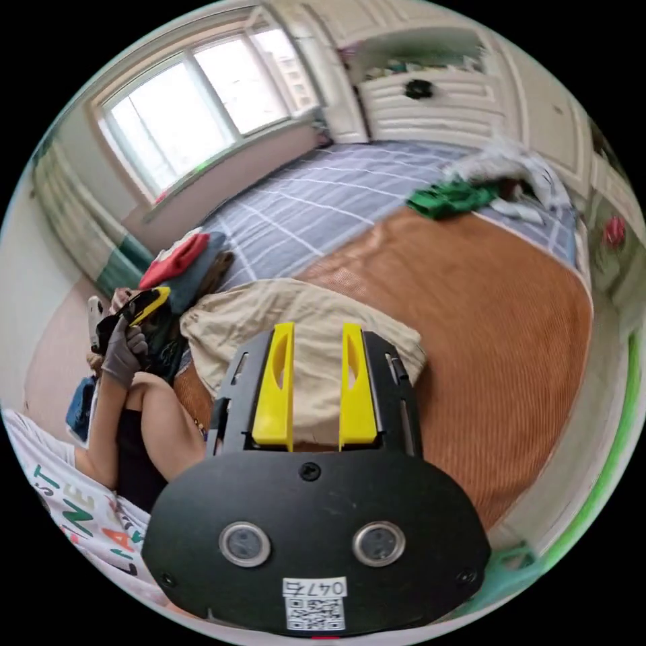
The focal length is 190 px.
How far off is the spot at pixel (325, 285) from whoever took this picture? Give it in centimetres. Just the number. 42.2
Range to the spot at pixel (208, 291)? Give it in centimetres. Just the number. 57.2
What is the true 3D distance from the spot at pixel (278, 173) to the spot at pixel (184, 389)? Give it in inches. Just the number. 70.0
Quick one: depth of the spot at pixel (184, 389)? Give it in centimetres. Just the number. 39.4
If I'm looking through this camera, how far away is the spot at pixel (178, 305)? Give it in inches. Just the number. 17.7
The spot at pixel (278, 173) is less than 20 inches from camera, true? nope
